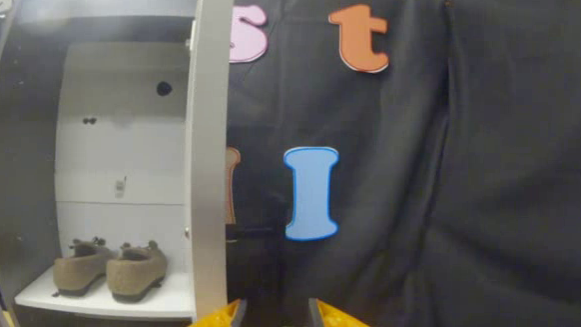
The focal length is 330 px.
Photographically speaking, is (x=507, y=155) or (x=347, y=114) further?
(x=347, y=114)

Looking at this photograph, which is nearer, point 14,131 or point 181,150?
point 14,131

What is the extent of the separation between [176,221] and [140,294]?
9.93 inches

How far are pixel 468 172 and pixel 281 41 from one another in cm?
69.0

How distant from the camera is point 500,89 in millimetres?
697

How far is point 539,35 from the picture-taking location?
55.2cm

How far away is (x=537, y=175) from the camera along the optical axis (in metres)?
0.592

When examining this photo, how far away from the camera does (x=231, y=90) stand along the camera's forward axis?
0.928 meters

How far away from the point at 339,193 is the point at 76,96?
30.57 inches

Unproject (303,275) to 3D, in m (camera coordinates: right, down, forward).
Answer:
(0.043, 0.400, 0.969)

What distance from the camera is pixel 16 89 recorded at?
420mm

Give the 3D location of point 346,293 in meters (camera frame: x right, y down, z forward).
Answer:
(0.184, 0.477, 0.967)

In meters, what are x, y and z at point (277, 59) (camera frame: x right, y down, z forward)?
(-0.039, -0.354, 0.927)

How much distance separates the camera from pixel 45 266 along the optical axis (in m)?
0.521

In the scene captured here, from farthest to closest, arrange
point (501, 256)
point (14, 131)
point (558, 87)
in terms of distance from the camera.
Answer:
point (501, 256), point (558, 87), point (14, 131)

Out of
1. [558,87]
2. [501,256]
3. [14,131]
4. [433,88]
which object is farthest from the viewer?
[433,88]

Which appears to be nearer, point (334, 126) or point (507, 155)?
point (507, 155)

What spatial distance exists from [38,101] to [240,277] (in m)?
0.784

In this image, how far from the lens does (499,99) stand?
0.699 metres

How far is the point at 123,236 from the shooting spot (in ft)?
2.230

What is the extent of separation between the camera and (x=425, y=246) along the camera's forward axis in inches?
36.61

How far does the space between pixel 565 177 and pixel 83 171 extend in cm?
108.3

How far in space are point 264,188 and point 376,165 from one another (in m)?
0.336
